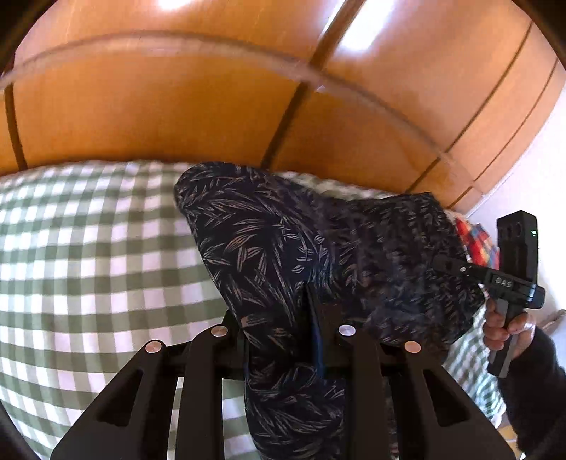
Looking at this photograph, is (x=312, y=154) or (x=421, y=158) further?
(x=421, y=158)

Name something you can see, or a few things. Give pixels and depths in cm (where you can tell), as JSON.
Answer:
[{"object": "wooden panelled wall", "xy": [212, 88], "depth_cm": 16.5}, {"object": "red plaid cloth", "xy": [475, 243]}, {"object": "pants", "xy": [268, 243]}, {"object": "green-and-white checked bed cover", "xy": [88, 254]}]

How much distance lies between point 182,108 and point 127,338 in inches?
8.04

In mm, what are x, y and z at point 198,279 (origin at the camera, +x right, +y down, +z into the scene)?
(-64, 33, 152)

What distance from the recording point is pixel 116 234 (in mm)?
139

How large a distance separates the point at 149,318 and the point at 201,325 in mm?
38

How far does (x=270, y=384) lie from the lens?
0.079 m

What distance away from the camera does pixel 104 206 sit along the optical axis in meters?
0.145

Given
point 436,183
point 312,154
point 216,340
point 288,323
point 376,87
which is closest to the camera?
point 216,340

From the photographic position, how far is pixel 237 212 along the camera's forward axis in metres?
0.111

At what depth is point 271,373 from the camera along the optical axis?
8.1cm

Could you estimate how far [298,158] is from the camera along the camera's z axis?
28.6 centimetres

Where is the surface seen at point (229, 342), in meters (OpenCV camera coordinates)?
(-0.020, 0.040, 0.073)

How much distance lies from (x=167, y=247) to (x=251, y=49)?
0.189 meters

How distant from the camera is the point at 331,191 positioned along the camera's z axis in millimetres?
300

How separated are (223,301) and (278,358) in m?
0.077

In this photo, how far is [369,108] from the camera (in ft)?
0.794

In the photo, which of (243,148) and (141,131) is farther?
(243,148)
